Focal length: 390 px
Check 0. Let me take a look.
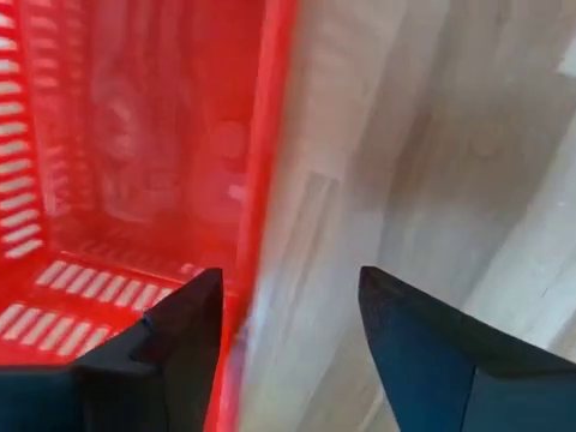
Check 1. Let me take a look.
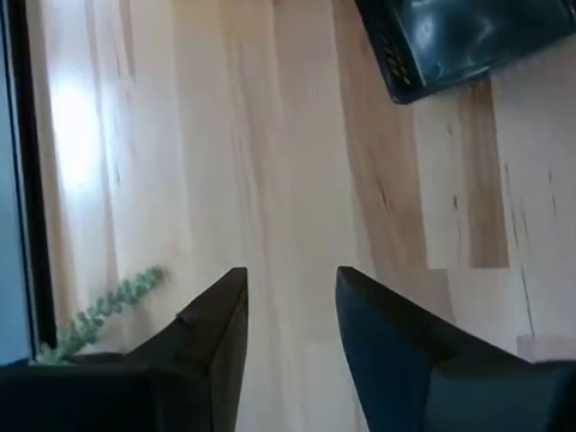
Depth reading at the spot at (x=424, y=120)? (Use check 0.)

4.9 in.

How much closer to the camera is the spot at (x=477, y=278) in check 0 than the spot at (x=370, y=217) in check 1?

4.9 in.

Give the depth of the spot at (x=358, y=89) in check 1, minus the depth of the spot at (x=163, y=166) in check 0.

4.9 in.

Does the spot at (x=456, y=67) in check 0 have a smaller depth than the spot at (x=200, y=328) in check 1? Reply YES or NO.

NO.

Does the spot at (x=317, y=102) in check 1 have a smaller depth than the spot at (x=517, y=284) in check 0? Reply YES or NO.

NO.

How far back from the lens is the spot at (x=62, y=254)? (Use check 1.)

15.0 in.

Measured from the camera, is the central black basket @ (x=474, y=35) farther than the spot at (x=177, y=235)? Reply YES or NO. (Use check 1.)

NO.

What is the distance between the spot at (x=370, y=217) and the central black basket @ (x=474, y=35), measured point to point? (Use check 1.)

4.9 in.

